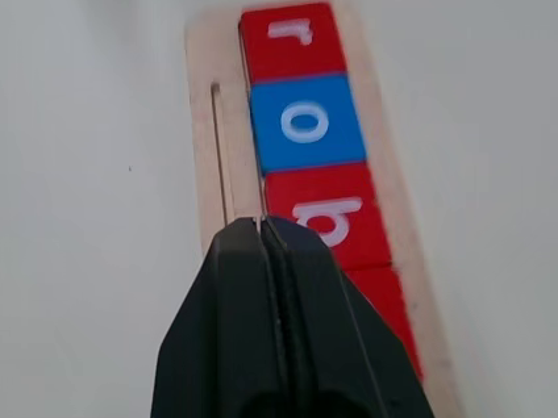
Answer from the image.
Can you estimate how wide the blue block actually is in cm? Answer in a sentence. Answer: The span of the blue block from edge to edge is 2.9 cm.
